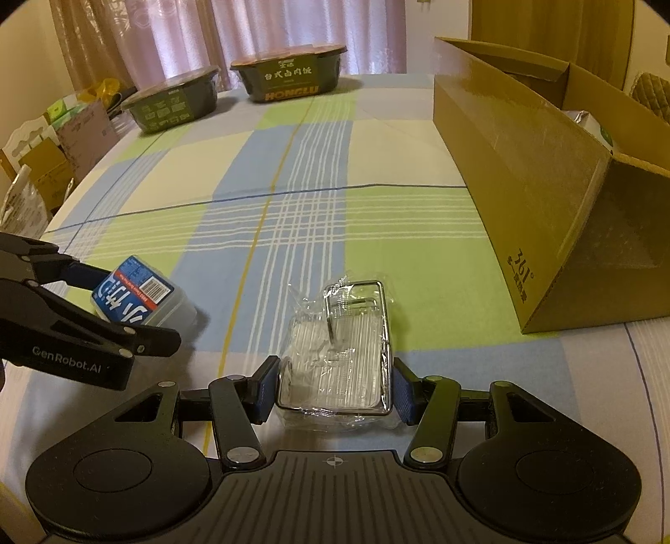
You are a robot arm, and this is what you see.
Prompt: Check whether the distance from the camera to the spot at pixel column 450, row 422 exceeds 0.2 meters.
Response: No.

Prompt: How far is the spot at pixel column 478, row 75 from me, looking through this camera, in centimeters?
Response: It's about 18.2 centimeters away.

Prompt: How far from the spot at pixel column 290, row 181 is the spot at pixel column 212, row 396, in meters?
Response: Somewhere around 0.264 meters.

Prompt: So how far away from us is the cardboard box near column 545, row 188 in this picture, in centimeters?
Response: 13.2 centimeters.

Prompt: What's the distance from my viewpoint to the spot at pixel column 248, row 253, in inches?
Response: 9.7 inches, roughly.

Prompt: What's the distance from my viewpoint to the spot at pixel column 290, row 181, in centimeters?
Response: 30.6 centimeters from the camera.

